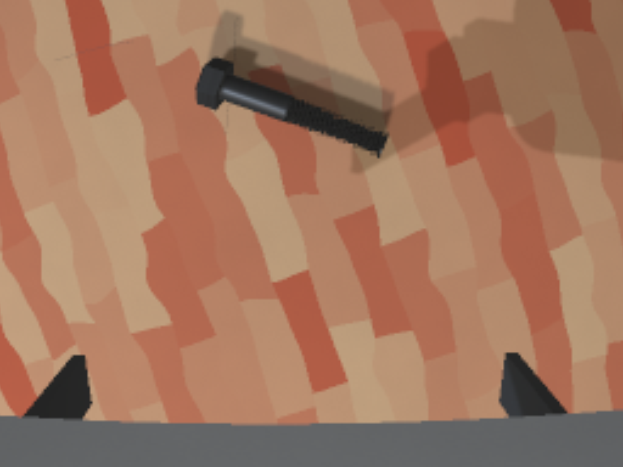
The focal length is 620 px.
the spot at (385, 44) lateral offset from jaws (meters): 0.032 right
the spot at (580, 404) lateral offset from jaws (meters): 0.114 right
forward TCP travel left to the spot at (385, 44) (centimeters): 9.5
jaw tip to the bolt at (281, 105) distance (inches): 4.1
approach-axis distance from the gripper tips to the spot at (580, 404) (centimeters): 7.8
